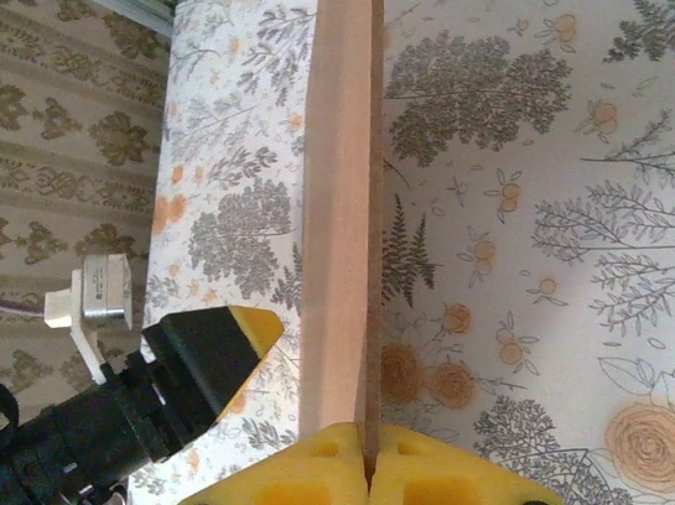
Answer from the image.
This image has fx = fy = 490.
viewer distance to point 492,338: 0.27 m
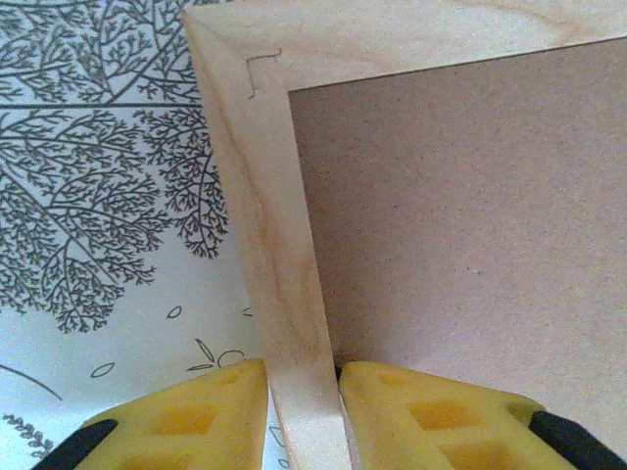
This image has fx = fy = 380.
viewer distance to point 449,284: 0.10 m
